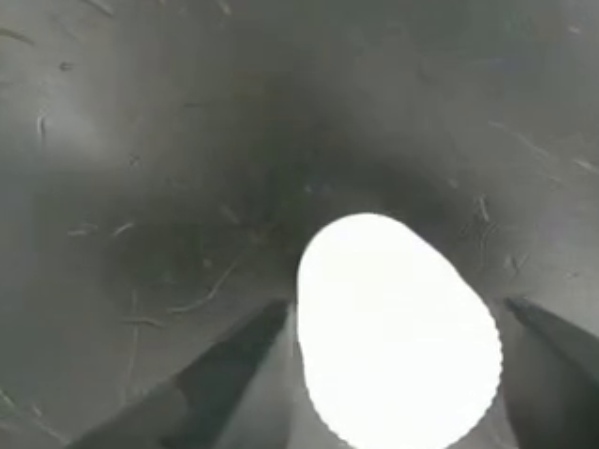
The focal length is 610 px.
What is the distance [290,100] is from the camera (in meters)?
0.15

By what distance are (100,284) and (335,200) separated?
63mm

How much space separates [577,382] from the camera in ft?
0.24

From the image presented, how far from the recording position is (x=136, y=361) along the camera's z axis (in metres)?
0.16

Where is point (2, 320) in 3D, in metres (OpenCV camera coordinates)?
(-0.075, 0.024, 0.160)

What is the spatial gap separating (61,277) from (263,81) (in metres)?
0.07

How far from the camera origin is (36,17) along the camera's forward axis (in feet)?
0.49

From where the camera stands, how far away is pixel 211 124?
153 mm

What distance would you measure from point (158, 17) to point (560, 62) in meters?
0.10

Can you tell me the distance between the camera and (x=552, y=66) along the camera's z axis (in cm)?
14.8

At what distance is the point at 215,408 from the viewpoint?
67 millimetres

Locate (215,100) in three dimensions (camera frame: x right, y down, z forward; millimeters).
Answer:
(-20, -30, 152)

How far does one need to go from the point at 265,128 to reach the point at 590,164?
8.3 centimetres

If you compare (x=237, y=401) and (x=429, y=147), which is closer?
(x=237, y=401)

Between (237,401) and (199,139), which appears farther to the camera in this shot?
(199,139)

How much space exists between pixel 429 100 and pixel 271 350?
0.09 metres

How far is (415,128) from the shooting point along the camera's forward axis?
0.496ft

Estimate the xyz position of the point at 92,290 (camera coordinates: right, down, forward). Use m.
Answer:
(-0.052, 0.017, 0.159)

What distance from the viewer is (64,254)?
15.8 centimetres
